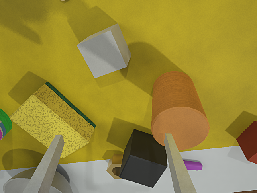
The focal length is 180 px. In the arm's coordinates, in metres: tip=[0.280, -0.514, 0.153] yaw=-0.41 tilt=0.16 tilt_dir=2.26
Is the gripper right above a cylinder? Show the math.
Cylinder: pixel (178, 111)
Where the gripper would land: (130, 80)
Offset right in the image ≈ 0.049 m
Offset up in the image ≈ 0.012 m (as if seen from straight overhead; perspective puts the point's pixel below the landing spot)
Image right, in the arm's axes = (cos(yaw), sin(yaw)) = (cos(-0.41), sin(-0.41)) = (0.917, -0.399)
Image up, in the arm's axes = (-sin(yaw), cos(yaw)) = (0.399, 0.917)
Move = offset right * image right + offset up * image up = 0.049 * (0.917, -0.399) + 0.012 * (0.399, 0.917) = (0.050, -0.009) m
Target = tip + move = (0.280, -0.514) + (0.050, -0.009) = (0.330, -0.523) m
Distance to move = sqrt(0.050^2 + (-0.009)^2) = 0.051 m
Lined up (within 0.02 m)? 0.051 >= 0.02, so no
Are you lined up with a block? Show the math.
Block: pixel (105, 51)
Where the gripper would land: (130, 80)
Offset right in the image ≈ -0.019 m
Offset up in the image ≈ 0.047 m
Image right, in the arm's axes = (cos(yaw), sin(yaw)) = (cos(-0.41), sin(-0.41)) = (0.917, -0.399)
Image up, in the arm's axes = (-sin(yaw), cos(yaw)) = (0.399, 0.917)
Move = offset right * image right + offset up * image up = -0.019 * (0.917, -0.399) + 0.047 * (0.399, 0.917) = (0.001, 0.051) m
Target = tip + move = (0.280, -0.514) + (0.001, 0.051) = (0.281, -0.463) m
Distance to move = sqrt(0.001^2 + 0.051^2) = 0.051 m
Lined up (within 0.02 m)? 0.051 >= 0.02, so no
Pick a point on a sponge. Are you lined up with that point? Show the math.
Sponge: pixel (53, 120)
Where the gripper would land: (130, 80)
Offset right in the image ≈ -0.092 m
Offset up in the image ≈ -0.043 m
Image right, in the arm's axes = (cos(yaw), sin(yaw)) = (cos(-0.41), sin(-0.41)) = (0.917, -0.399)
Image up, in the arm's axes = (-sin(yaw), cos(yaw)) = (0.399, 0.917)
Move = offset right * image right + offset up * image up = -0.092 * (0.917, -0.399) + (-0.043) * (0.399, 0.917) = (-0.102, -0.003) m
Target = tip + move = (0.280, -0.514) + (-0.102, -0.003) = (0.178, -0.517) m
Distance to move = sqrt((-0.102)^2 + (-0.003)^2) = 0.102 m
Lined up (within 0.02 m)? 0.102 >= 0.02, so no
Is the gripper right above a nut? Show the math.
Nut: pixel (114, 163)
Where the gripper would land: (130, 80)
Offset right in the image ≈ -0.021 m
Offset up in the image ≈ -0.138 m
Image right, in the arm's axes = (cos(yaw), sin(yaw)) = (cos(-0.41), sin(-0.41)) = (0.917, -0.399)
Image up, in the arm's axes = (-sin(yaw), cos(yaw)) = (0.399, 0.917)
Move = offset right * image right + offset up * image up = -0.021 * (0.917, -0.399) + (-0.138) * (0.399, 0.917) = (-0.074, -0.118) m
Target = tip + move = (0.280, -0.514) + (-0.074, -0.118) = (0.206, -0.632) m
Distance to move = sqrt((-0.074)^2 + (-0.118)^2) = 0.139 m
Lined up (within 0.02 m)? 0.139 >= 0.02, so no
